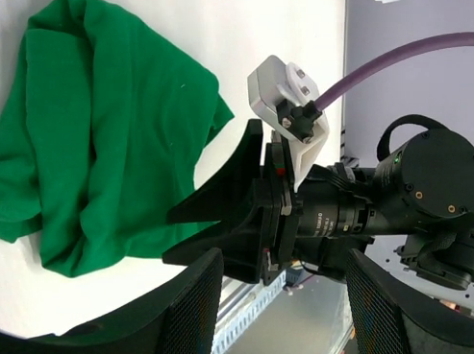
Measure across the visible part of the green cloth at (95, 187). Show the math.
Actual span: about 20.4 cm
Edge pixels: (67, 274), (148, 28)
Span in the image = sqrt((148 - 67)^2 + (274 - 28)^2) = 259 px
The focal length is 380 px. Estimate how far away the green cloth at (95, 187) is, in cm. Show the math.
Distance from the camera = focal length * actual span / span in the image = 380 * 20.4 / 259 = 29.9 cm
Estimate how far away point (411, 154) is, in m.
0.23
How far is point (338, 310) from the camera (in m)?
1.02
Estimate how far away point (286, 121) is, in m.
0.22
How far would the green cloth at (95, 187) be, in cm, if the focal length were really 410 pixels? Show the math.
Distance from the camera = focal length * actual span / span in the image = 410 * 20.4 / 259 = 32.3 cm
